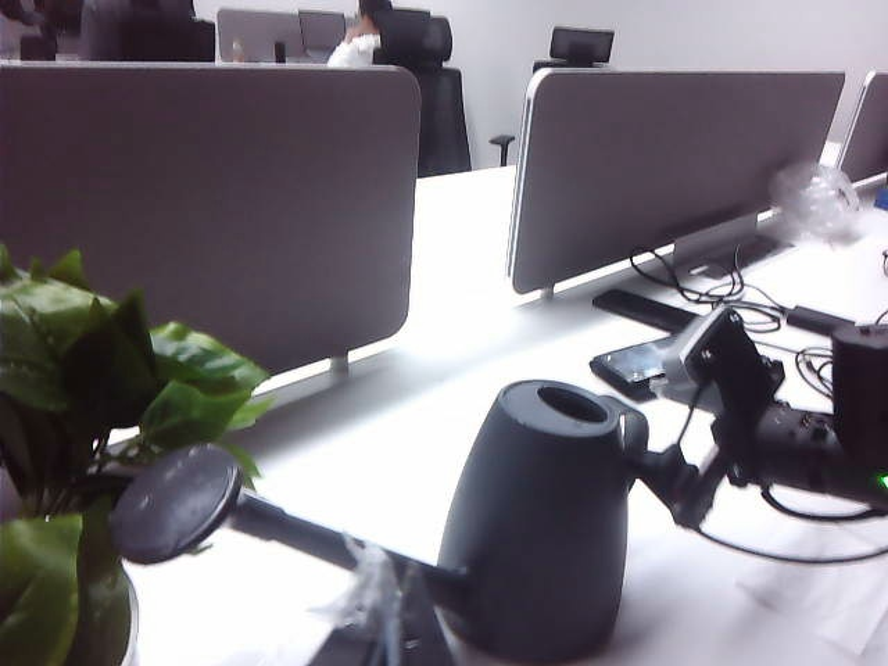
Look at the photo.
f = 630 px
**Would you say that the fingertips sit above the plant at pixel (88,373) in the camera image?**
No

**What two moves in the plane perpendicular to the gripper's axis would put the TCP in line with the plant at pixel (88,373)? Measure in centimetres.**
Left by 17.2 centimetres, then down by 8.7 centimetres

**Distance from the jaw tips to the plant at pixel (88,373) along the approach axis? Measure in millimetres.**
195 millimetres

